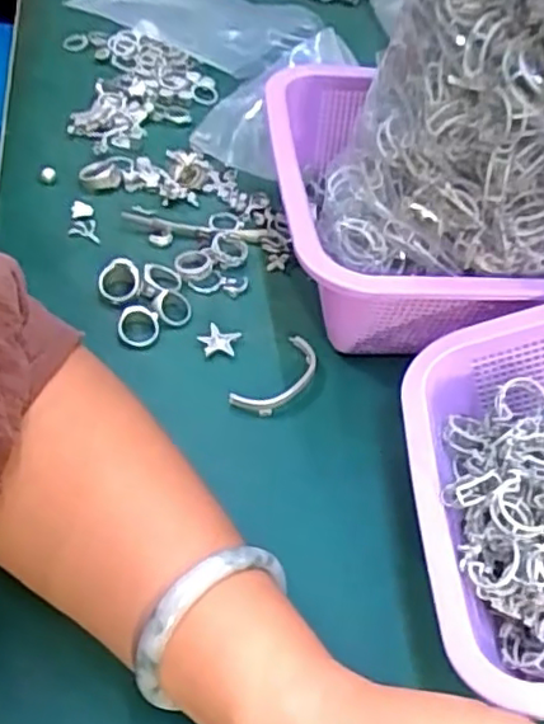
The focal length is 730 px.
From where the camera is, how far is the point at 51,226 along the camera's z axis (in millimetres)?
497

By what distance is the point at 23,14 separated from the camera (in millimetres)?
682

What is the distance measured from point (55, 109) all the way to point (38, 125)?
22 millimetres

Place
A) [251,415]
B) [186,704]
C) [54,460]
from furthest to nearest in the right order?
[251,415]
[54,460]
[186,704]

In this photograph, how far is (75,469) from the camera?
273mm

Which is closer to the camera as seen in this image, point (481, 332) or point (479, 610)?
point (479, 610)

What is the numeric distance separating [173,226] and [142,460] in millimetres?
244

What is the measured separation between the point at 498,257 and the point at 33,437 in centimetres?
24.2

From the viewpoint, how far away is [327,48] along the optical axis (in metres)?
0.533

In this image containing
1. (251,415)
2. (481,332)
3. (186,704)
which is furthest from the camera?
(251,415)

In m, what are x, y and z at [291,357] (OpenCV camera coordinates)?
(0.012, -0.001, 0.435)

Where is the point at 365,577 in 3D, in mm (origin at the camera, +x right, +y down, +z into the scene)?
(46, 106, 348)

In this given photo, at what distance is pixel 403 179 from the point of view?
388mm

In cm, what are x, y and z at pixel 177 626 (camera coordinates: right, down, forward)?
(-3.2, 9.0, 24.0)

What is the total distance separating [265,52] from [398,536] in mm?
459

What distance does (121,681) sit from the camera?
29.3cm

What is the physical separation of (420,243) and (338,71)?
165mm

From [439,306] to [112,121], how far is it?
30.3 centimetres

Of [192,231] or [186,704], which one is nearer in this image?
[186,704]

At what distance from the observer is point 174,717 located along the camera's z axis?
0.938 feet

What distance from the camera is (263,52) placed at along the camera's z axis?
0.657 meters

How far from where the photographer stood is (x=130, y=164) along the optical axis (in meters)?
0.535

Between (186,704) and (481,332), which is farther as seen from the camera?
(481,332)
